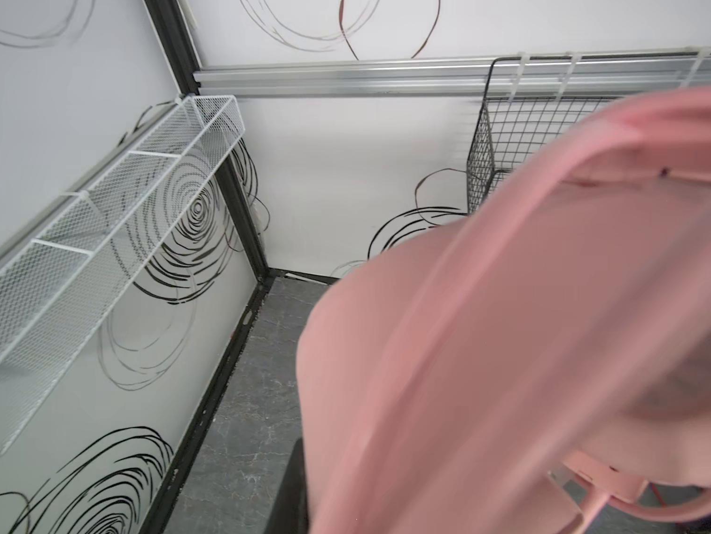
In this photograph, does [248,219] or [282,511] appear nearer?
[282,511]

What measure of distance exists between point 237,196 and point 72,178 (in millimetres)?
298

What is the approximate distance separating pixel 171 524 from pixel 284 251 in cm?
52.3

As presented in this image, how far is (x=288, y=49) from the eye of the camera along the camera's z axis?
1.451 feet

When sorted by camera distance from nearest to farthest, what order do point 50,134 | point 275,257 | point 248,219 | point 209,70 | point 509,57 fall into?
1. point 50,134
2. point 509,57
3. point 209,70
4. point 248,219
5. point 275,257

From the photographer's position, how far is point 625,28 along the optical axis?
377 mm

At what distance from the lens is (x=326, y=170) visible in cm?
58.7

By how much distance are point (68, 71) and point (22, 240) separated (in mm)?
179

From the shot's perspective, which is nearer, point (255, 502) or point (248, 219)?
point (255, 502)

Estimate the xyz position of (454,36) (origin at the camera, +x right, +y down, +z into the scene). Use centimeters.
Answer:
(11.7, -26.1, 40.5)

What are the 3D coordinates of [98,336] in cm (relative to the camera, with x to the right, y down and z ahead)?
(-34.0, 8.6, 37.7)

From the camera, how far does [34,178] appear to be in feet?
0.946

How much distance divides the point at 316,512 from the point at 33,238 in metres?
0.373

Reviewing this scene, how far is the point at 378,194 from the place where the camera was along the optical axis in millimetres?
604

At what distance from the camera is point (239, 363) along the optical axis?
612 mm

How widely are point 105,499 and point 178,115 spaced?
53.1 cm

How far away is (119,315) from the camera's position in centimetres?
40.5

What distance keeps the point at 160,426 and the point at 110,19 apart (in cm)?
56.1

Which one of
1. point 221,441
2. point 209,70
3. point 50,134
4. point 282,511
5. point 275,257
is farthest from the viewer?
point 275,257

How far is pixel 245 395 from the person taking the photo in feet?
1.872

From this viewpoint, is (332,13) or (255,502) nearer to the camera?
(332,13)

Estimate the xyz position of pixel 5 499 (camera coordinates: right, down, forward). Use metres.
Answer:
(-0.375, 0.233, 0.290)

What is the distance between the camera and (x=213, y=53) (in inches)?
18.11
